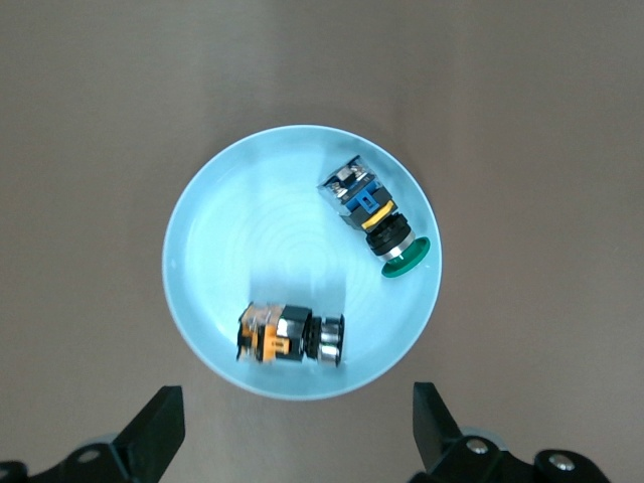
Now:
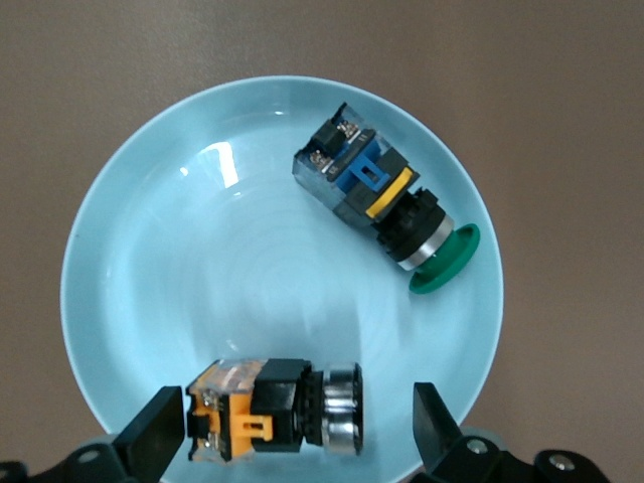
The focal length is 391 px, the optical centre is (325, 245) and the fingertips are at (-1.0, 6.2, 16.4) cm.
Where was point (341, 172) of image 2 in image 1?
[350, 199]
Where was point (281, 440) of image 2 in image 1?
[293, 353]
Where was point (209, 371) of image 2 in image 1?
[250, 309]
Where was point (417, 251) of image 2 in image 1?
[389, 251]
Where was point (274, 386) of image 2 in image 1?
[291, 322]
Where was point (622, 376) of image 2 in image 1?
[509, 343]
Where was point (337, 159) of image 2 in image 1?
[349, 190]
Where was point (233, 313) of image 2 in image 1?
[266, 273]
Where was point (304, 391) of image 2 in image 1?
[309, 327]
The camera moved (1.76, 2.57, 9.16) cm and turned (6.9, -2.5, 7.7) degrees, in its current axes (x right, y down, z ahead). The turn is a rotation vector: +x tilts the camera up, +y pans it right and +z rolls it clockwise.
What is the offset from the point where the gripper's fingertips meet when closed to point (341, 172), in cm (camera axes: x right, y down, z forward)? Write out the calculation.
Match in image 1: (350, 199)
Lens distortion: small
Corrected for the turn = (350, 199) rotated by (-6.9, 2.5, -7.7) degrees = (364, 242)
Disparity in y = 242 - 172 = 70 px
Pixels from centre = 242 - 245 = -3 px
Depth = (focal length * move down - pixels from centre * move ahead) / disparity = (391 * 2.57 - (-3) * 9.16) / 70 = (1004.87 - (-27.48)) / 70 = 1032.35 / 70 = 14.7 cm
Right of the camera = (x - centre x) * depth / focal length = (341 - 325) * 14.7 / 391 = 0.6 cm
Down from the camera = (y - centre y) * depth / focal length = (172 - 245) * 14.7 / 391 = -2.7 cm
From the fingertips = (right, down, depth) - fingertips = (0.6, -2.7, 14.7) - (-1.0, 6.2, 16.4) = (1.6, -8.9, -1.7) cm
Would the fingertips close on that exact spot? no
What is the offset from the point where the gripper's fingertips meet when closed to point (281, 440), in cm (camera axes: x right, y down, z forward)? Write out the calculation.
Match in image 1: (293, 353)
Lens distortion: small
Corrected for the turn = (293, 353) rotated by (-6.9, 2.5, -7.7) degrees = (328, 408)
Disparity in x = 328 - 281 = 47 px
Pixels from centre = 328 - 325 = 3 px
Depth = (focal length * move right - pixels from centre * move ahead) / disparity = (391 * 1.76 - 3 * 9.16) / 47 = (688.16 - 27.48) / 47 = 660.68 / 47 = 14.1 cm
Right of the camera = (x - centre x) * depth / focal length = (281 - 325) * 14.1 / 391 = -1.6 cm
Down from the camera = (y - centre y) * depth / focal length = (440 - 245) * 14.1 / 391 = 7.0 cm
From the fingertips = (right, down, depth) - fingertips = (-1.6, 7.0, 14.1) - (-1.0, 6.2, 16.4) = (-0.6, 0.8, -2.3) cm
Would the fingertips close on that exact spot? yes
